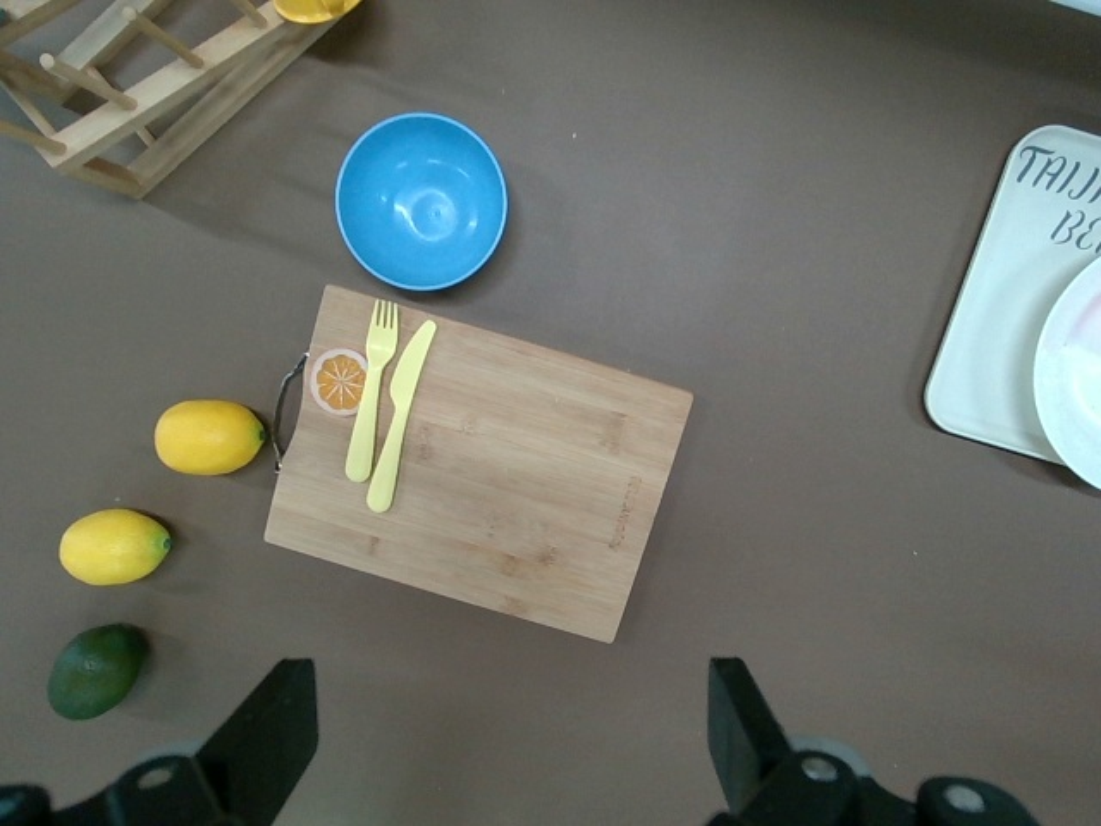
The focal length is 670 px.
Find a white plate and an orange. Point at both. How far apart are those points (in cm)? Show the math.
White plate: at (1069, 353), depth ≈ 57.3 cm
Orange: at (338, 374), depth ≈ 57.5 cm
Offset across the image ≈ 63.4 cm
Depth offset = 57.5 − 57.3 = 0.2 cm
Straight-line distance = √(offset across the image² + depth offset²) = √(63.4² + 0.2²) = 63.4 cm
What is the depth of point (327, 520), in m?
0.595
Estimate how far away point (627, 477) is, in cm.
58.3
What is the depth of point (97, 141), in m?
0.485
